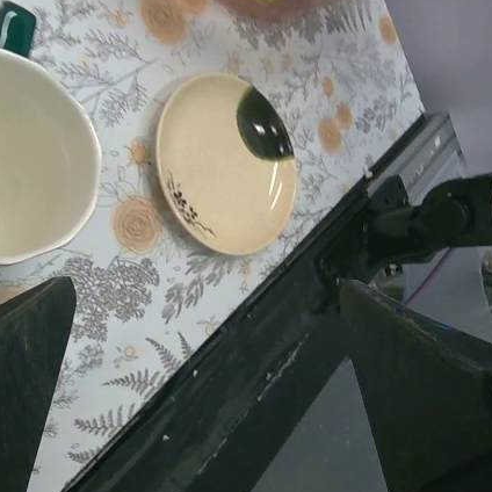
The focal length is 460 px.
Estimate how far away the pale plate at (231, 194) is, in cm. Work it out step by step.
Physical size ≈ 14.9 cm
Edge pixels: (196, 77), (254, 251)
Size in the image = √((254 - 196)² + (251 - 77)²) = 183 px
Depth = focal length × physical size / size in the image = 460 × 14.9 / 183 = 37.5 cm
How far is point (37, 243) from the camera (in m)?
0.184
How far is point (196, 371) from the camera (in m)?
0.359
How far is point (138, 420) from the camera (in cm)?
32.2
